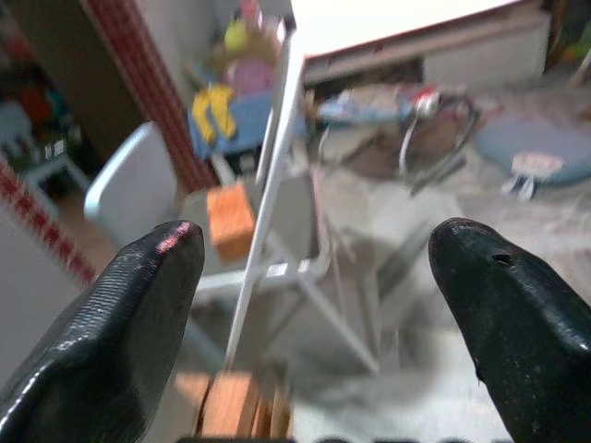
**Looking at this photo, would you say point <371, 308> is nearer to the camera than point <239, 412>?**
no

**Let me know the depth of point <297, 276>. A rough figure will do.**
approximately 704 millimeters

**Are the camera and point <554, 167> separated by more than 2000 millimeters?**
no

